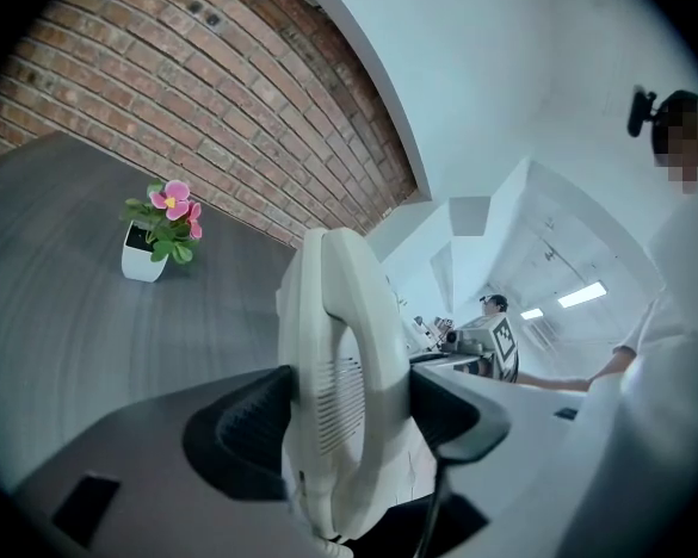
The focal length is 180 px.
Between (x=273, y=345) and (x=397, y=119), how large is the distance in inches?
31.65

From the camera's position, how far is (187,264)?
0.946 feet

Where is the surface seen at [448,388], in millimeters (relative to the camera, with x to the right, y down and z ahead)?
(48, 53, 72)

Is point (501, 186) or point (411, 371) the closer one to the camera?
point (411, 371)

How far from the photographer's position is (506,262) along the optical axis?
333.6 centimetres

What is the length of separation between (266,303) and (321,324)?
14.03 inches

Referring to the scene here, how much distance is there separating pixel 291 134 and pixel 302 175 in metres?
0.154

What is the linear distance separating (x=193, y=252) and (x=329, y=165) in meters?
0.551

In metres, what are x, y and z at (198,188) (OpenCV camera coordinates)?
(-0.479, -0.288, 0.437)

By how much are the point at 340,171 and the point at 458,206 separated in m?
0.655

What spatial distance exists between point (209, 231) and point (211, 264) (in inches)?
5.22

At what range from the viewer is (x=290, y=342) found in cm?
10.6

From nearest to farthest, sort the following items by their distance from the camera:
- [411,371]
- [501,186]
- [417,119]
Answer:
[411,371], [417,119], [501,186]

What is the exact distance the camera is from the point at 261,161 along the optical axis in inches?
19.37

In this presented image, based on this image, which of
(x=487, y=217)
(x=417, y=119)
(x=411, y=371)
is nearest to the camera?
(x=411, y=371)

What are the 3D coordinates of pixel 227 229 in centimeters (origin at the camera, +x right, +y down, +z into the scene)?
(-37.6, -15.3, 48.3)

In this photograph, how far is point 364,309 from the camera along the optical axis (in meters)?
0.098

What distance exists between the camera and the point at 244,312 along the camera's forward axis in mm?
334

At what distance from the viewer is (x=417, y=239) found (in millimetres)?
919

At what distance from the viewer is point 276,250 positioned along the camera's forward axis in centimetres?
64.7

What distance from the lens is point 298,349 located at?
4.02 inches

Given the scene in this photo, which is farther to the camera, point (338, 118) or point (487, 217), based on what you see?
point (487, 217)

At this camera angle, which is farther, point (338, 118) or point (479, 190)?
point (479, 190)
